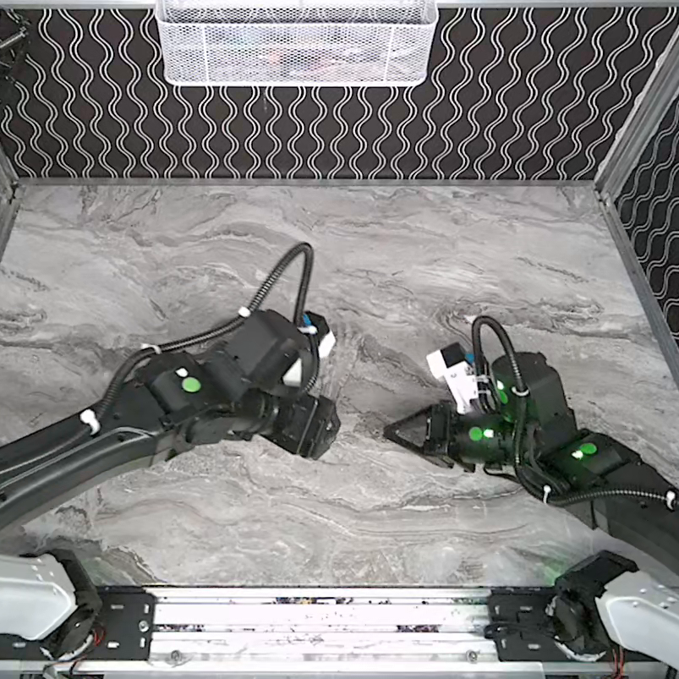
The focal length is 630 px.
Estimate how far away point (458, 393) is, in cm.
75.5
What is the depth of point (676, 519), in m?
0.535
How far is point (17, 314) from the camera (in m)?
1.033
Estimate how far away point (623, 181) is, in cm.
122.0
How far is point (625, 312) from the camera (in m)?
1.048
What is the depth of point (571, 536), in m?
0.830
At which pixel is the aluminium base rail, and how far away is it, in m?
(192, 628), 0.769 m
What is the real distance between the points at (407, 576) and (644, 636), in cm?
27.5
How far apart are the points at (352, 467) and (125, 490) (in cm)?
31.4
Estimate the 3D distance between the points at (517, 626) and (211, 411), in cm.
51.1
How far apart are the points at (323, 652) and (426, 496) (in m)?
0.233
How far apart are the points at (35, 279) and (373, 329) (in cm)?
57.7
